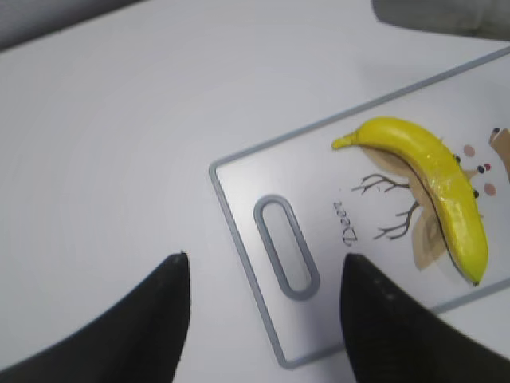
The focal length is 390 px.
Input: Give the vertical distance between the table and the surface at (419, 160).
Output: 0.037 m
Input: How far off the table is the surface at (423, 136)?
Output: 0.040 m
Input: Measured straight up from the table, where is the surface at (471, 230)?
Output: 0.036 m
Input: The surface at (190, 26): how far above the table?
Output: 0.000 m
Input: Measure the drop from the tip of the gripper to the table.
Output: 0.283 m
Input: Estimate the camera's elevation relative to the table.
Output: 0.406 m
